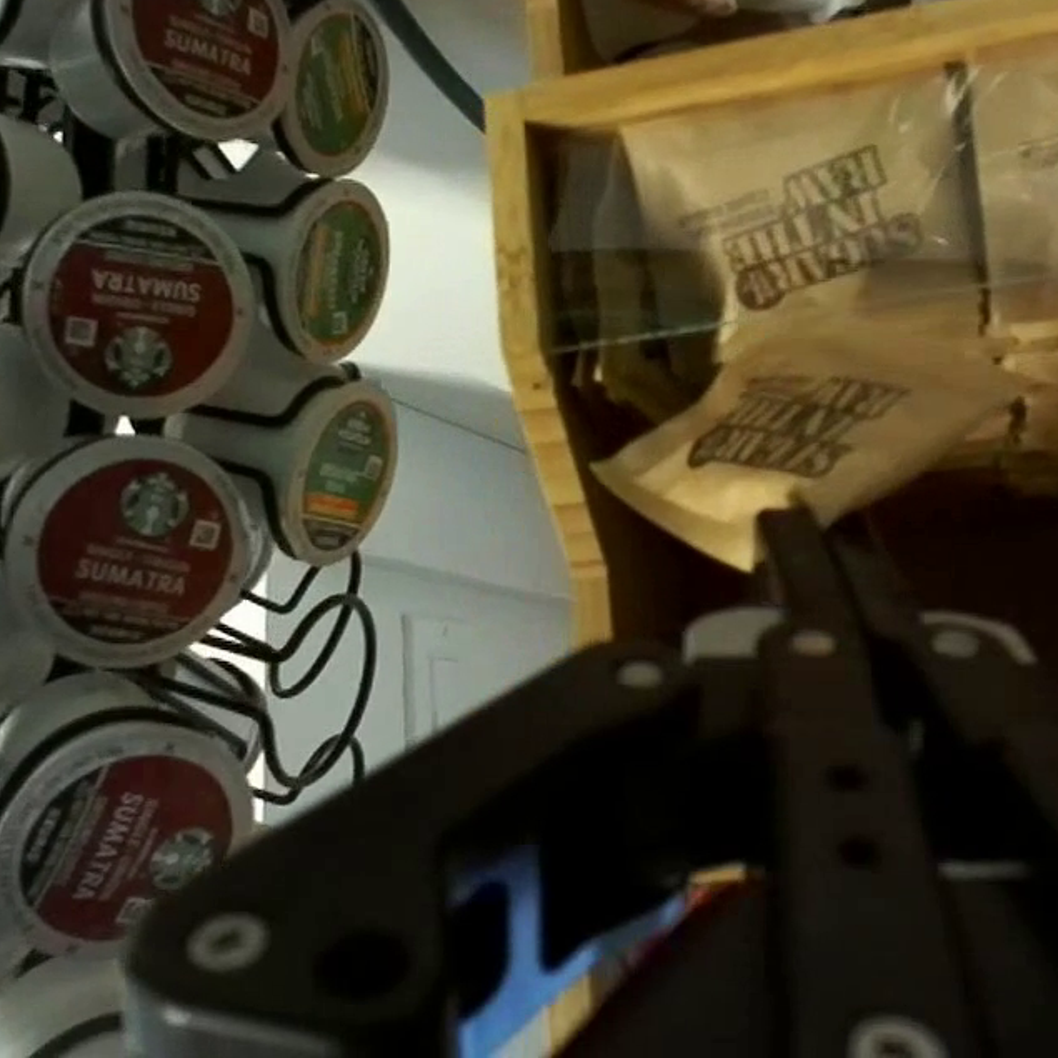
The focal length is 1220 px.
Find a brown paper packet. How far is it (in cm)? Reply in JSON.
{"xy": [803, 185], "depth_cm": 22.1}
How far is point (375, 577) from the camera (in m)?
0.75
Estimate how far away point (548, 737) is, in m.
0.11
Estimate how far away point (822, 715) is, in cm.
10.9
